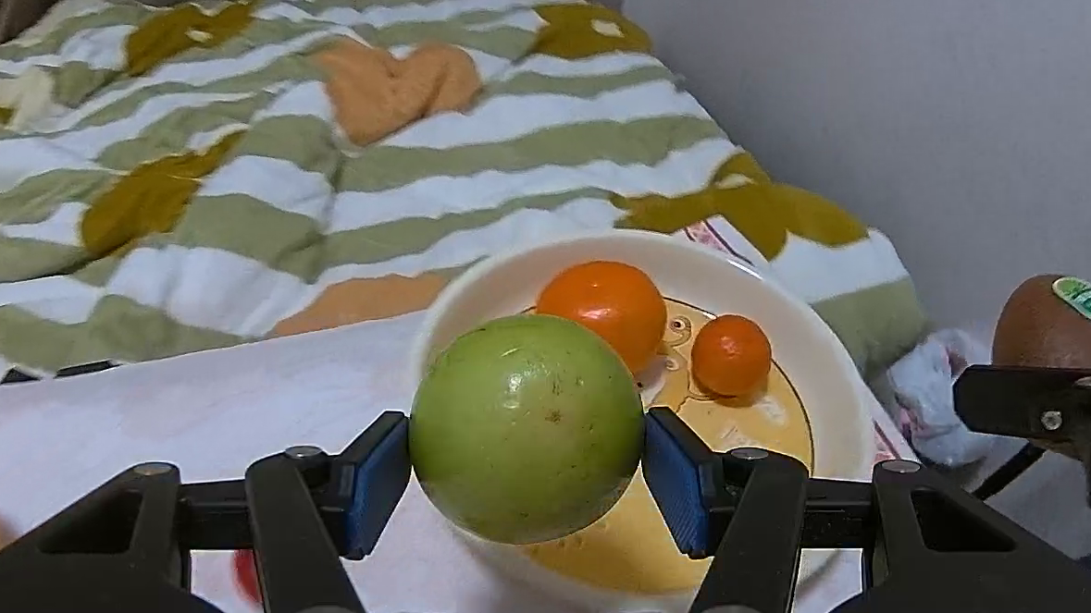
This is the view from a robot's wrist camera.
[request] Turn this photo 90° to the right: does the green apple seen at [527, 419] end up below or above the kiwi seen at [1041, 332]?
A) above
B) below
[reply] A
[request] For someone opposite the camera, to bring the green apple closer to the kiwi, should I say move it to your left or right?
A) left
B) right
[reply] A
